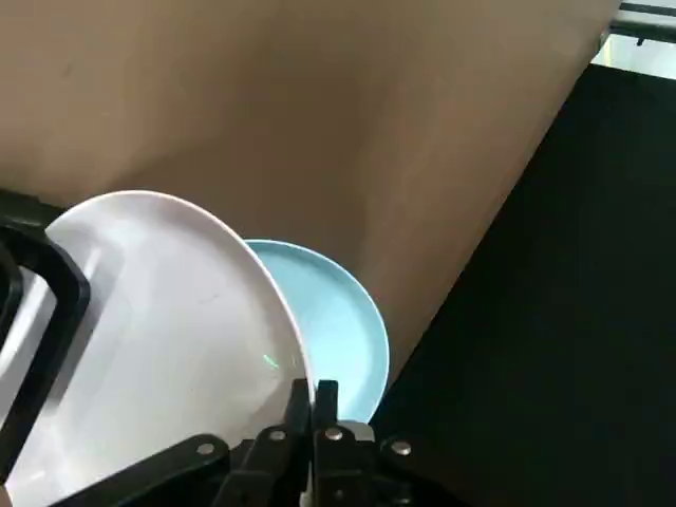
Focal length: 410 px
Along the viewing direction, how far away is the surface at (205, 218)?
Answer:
Somewhere near 161 mm.
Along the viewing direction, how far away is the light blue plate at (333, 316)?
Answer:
Somewhere near 280 mm.
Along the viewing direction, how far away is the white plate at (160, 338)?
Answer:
Somewhere near 174 mm.
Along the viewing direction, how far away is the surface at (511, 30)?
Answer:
Somewhere near 427 mm.
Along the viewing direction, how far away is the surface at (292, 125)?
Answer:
Somewhere near 290 mm.
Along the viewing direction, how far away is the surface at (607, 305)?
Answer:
Somewhere near 555 mm.
